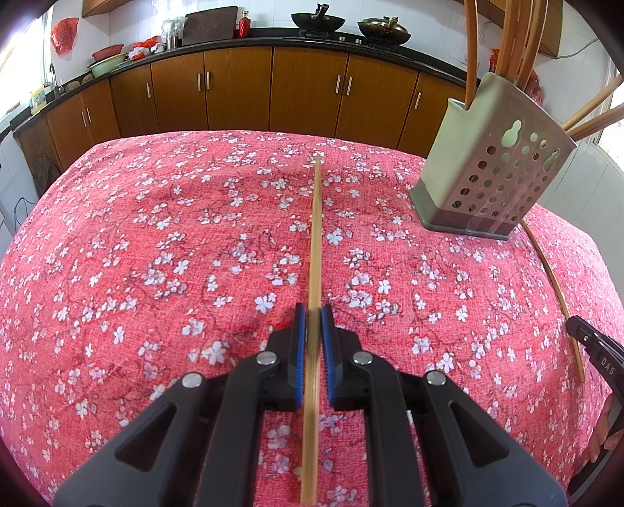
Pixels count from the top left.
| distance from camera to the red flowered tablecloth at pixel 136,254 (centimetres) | 14 |
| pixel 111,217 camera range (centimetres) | 16 |
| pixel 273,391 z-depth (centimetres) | 7 |
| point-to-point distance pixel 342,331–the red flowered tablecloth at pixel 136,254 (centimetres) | 15 |
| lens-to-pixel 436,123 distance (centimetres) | 110 |
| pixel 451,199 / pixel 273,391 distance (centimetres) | 18 |
